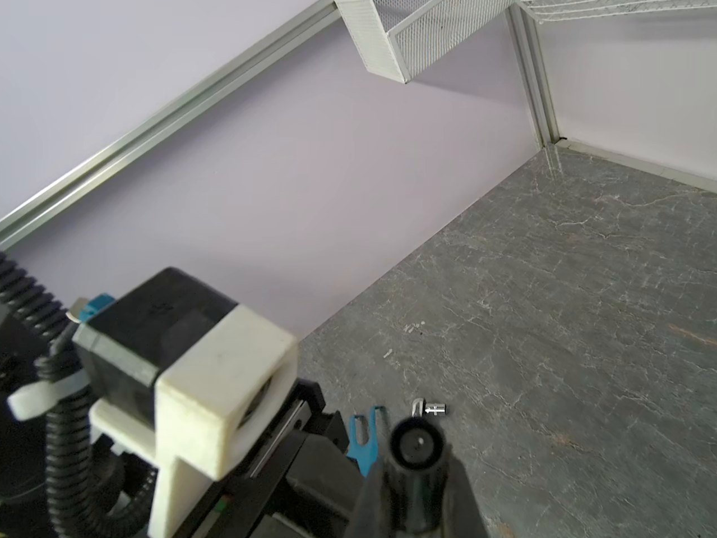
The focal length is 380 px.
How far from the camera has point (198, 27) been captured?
1.730 ft

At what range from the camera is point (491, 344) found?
19.00 inches

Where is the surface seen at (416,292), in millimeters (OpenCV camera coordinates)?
(103, 37, 630)

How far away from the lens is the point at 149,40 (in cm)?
52.2

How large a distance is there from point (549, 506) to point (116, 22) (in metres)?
0.703

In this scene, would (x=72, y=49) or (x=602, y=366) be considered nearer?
(x=602, y=366)

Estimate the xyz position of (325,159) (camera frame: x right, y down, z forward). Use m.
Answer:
(-0.049, -0.172, 0.641)

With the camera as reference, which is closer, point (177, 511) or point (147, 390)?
point (147, 390)

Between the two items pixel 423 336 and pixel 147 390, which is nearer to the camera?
pixel 147 390

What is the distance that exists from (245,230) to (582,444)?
0.555m

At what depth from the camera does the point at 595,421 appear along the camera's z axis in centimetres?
35.4

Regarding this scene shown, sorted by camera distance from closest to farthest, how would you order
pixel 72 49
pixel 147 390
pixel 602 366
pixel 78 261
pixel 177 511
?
pixel 147 390 < pixel 177 511 < pixel 602 366 < pixel 72 49 < pixel 78 261

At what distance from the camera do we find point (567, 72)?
0.613m

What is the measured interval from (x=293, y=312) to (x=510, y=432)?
1.506 feet

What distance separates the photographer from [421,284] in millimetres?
637

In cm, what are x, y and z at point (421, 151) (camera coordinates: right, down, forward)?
(11.9, -20.1, 67.8)

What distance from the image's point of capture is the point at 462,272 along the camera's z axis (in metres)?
0.602

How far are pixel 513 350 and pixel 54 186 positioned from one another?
2.040ft

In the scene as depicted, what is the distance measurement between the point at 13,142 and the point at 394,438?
25.62 inches

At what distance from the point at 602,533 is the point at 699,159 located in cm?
48.1

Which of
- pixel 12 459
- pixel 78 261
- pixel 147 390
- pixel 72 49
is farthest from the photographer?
pixel 78 261

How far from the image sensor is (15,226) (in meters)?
0.561

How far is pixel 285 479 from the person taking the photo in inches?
5.93
